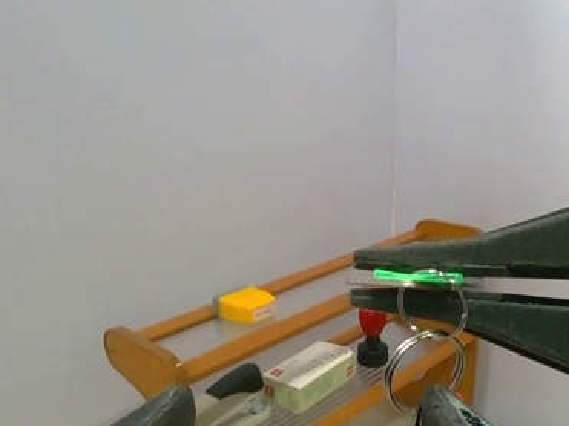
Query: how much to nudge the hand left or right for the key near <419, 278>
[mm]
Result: right: 28 mm
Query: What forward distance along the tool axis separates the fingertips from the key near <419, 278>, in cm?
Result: 2.3 cm
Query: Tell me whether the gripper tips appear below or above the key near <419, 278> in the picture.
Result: below
